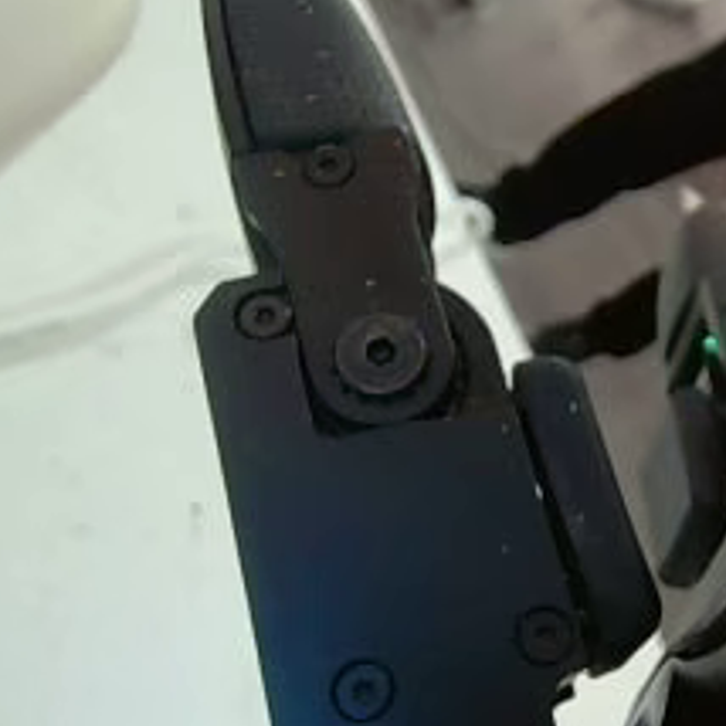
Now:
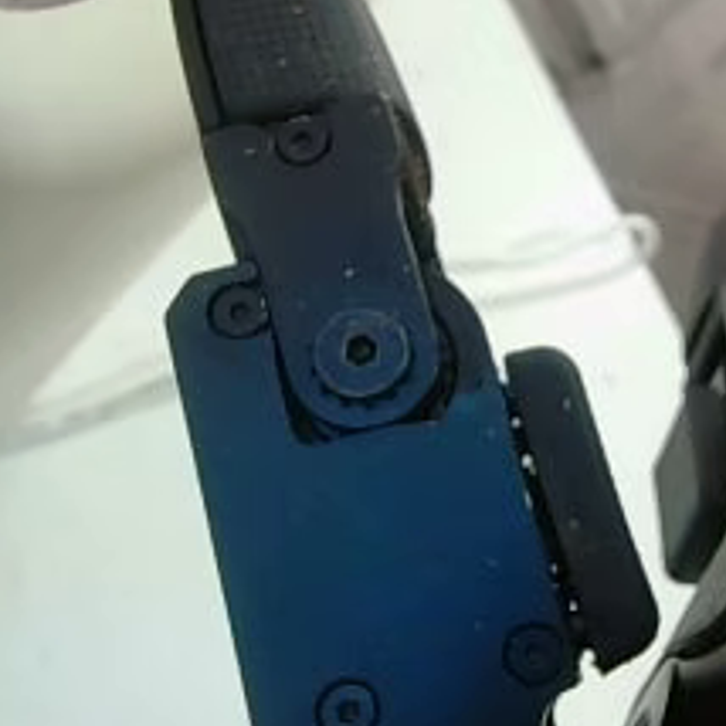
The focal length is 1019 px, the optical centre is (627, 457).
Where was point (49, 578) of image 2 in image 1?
out of view
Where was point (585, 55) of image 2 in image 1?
out of view
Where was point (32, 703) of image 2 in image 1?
out of view
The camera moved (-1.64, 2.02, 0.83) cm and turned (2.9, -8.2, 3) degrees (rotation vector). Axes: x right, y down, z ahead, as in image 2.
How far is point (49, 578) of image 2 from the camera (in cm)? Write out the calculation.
Same point in image 1: out of view, so can't triangulate
Depth by eye ≈ 24.3 cm
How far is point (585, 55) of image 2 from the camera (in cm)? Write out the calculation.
Same point in image 1: out of view, so can't triangulate
Depth by eye ≈ 233.1 cm
